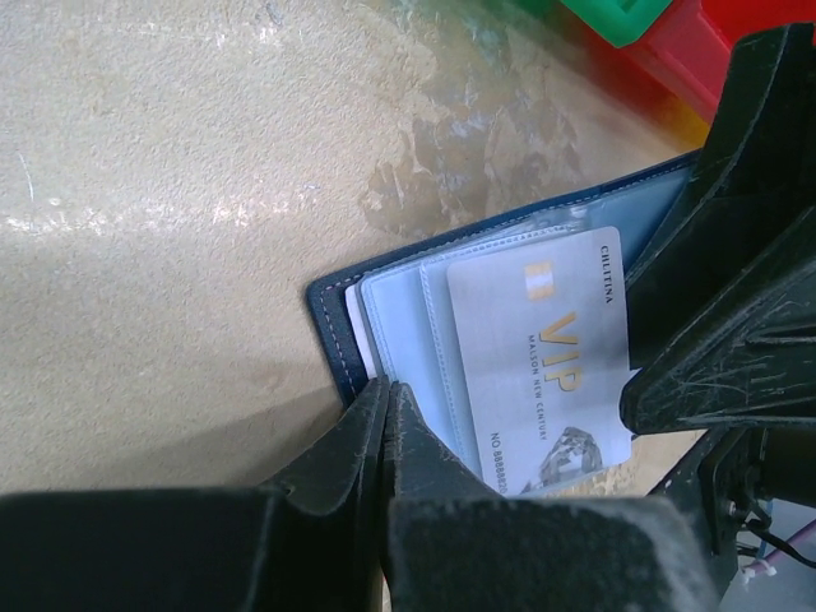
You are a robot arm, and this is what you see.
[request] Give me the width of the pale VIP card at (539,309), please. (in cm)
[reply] About 5.3 cm.
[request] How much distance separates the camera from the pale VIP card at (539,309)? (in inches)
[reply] About 5.9 in.
